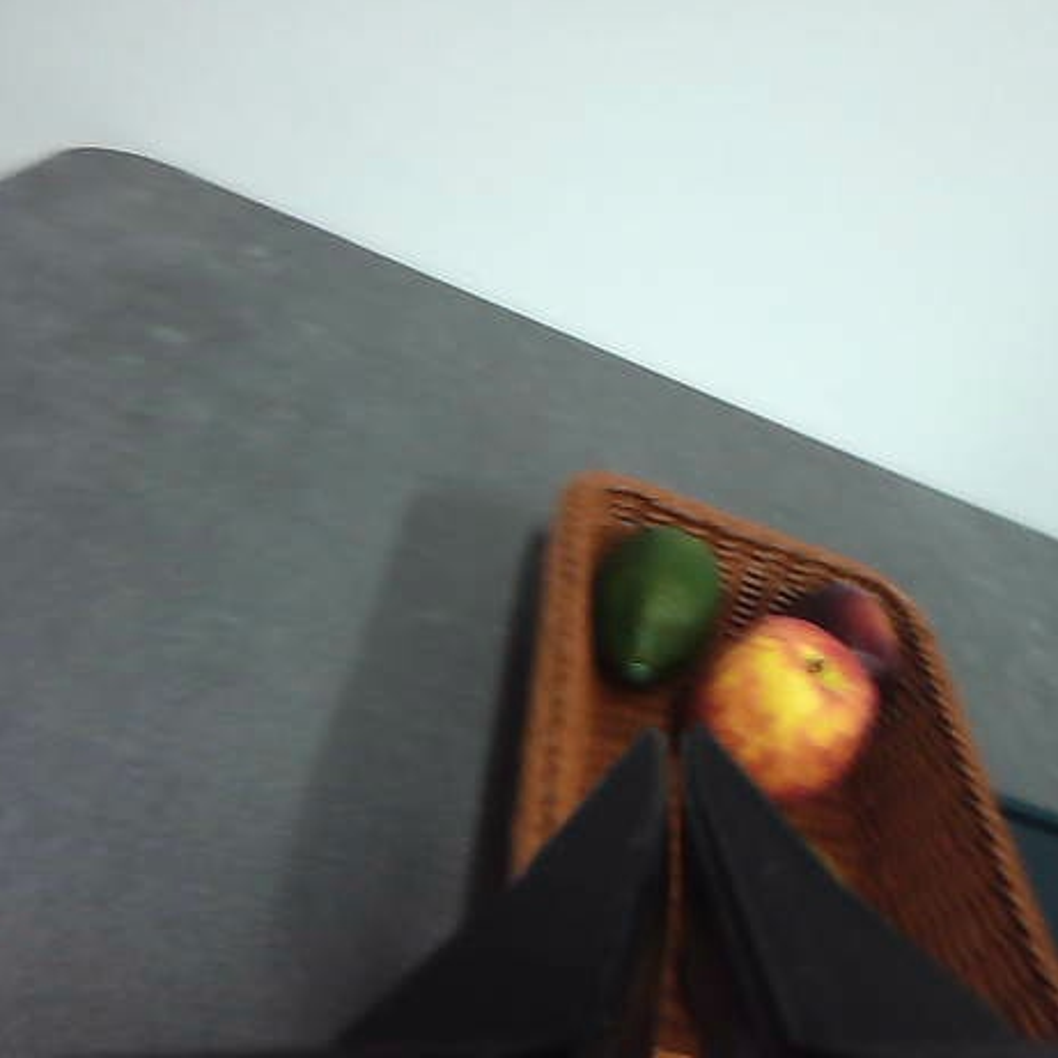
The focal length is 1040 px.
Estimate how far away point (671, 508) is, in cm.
49.3
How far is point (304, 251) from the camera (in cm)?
68.7
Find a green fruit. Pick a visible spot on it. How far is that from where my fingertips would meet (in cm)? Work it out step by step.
Where the fingertips would meet: at (684, 759), depth ≈ 12.3 cm
Green fruit: at (655, 597), depth ≈ 43.3 cm
Ahead = object depth - fingertip depth = 43.3 - 12.3 = 31.0 cm
Right of the fingertips ≈ -1.0 cm
Down from the fingertips ≈ 0.8 cm
Distance = sqrt(ahead^2 + right^2 + down^2) = sqrt(31.0^2 + (-1.0)^2 + 0.8^2) = 31.0 cm
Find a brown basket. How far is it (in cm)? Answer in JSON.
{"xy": [916, 834], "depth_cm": 42.5}
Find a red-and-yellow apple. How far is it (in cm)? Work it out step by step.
Location: (788, 701)
Edge pixels: (732, 644), (850, 763)
Span in pixels = sqrt((850 - 732)^2 + (763 - 644)^2) = 168 px
Real span ≈ 6.4 cm
Distance from the camera = focal length * real span / span in pixels = 1040 * 6.4 / 168 = 39.6 cm
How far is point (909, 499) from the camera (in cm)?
81.6
